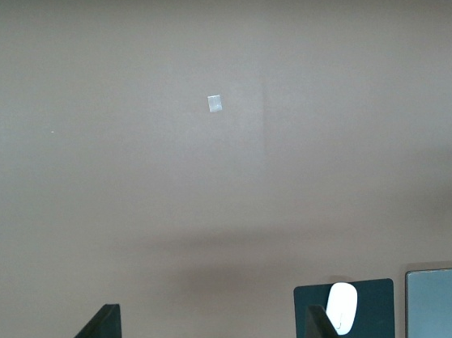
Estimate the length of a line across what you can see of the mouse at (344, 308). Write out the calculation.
Physical size ≈ 6.2 cm
Opposite edges: (326, 305), (355, 311)
Size in the image = sqrt((355 - 326)^2 + (311 - 305)^2) = 30 px
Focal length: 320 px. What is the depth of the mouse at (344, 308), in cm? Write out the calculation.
Distance from the camera = focal length * physical size / size in the image = 320 * 6.2 / 30 = 66.1 cm
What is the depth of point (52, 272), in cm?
64.6
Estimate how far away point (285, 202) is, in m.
0.63
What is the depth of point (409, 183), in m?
0.62
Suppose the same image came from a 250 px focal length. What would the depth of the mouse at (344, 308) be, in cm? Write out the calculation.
Distance from the camera = focal length * physical size / size in the image = 250 * 6.2 / 30 = 51.7 cm
